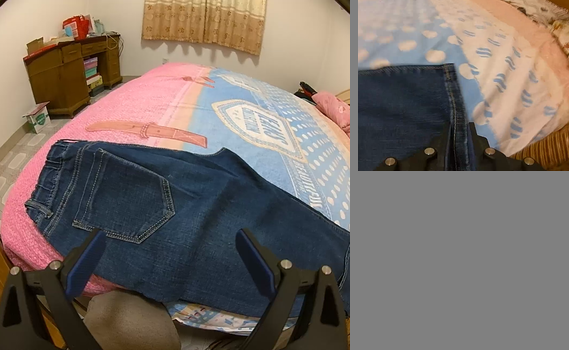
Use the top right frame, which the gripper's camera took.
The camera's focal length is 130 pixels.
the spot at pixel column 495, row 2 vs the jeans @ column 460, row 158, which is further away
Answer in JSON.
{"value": "spot at pixel column 495, row 2"}
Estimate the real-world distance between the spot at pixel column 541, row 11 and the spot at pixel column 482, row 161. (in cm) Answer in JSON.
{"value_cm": 80.8}
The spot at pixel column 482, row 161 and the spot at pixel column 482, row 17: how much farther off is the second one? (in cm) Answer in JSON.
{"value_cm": 32.1}
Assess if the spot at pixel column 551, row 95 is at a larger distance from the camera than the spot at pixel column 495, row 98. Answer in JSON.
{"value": true}
